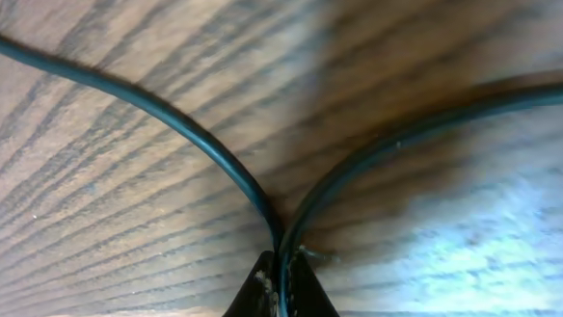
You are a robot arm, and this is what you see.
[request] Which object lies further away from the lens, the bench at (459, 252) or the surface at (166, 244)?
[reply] The surface at (166, 244).
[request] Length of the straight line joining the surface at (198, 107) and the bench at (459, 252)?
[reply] About 8 centimetres.
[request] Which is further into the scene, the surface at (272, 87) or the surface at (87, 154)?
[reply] The surface at (87, 154).
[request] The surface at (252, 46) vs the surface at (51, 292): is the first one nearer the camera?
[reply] Yes.
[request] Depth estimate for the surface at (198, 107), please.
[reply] About 8 centimetres.
